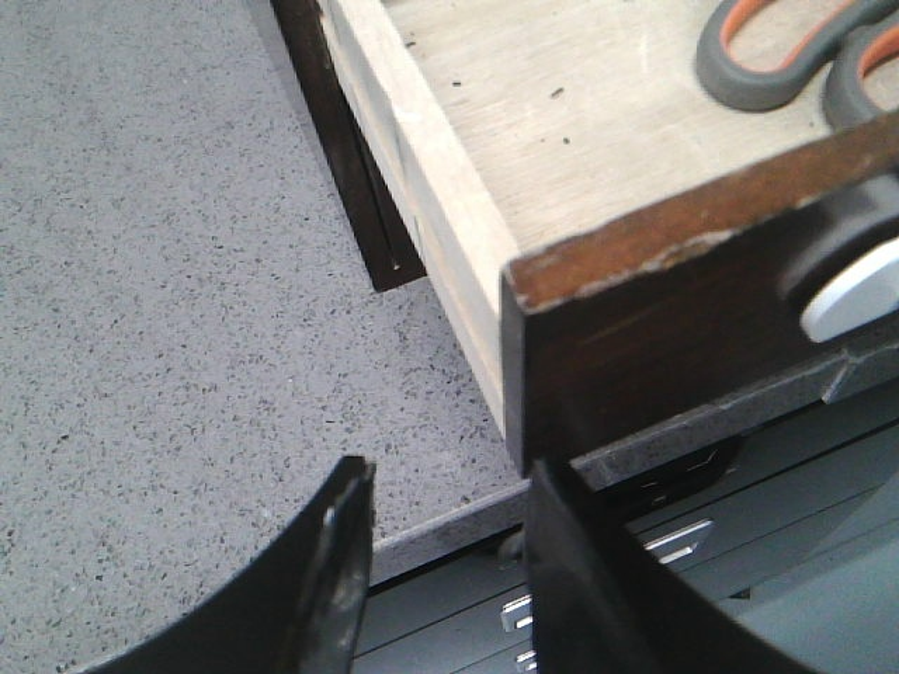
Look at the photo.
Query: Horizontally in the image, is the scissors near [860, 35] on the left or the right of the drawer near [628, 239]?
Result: Right.
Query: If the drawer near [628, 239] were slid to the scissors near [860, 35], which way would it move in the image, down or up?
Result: Up.
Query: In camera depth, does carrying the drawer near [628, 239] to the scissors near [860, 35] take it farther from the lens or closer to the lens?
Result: Farther.
